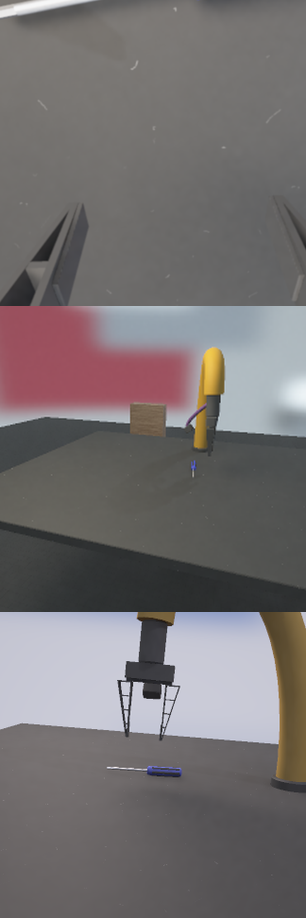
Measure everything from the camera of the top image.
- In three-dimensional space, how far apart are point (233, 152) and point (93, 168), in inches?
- roughly 3.5 in
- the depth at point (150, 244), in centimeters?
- roughly 25.7 cm
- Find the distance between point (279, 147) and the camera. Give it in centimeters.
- roughly 19.7 cm
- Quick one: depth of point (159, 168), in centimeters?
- roughly 21.2 cm
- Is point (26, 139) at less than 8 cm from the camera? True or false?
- false
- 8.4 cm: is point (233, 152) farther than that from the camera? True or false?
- true
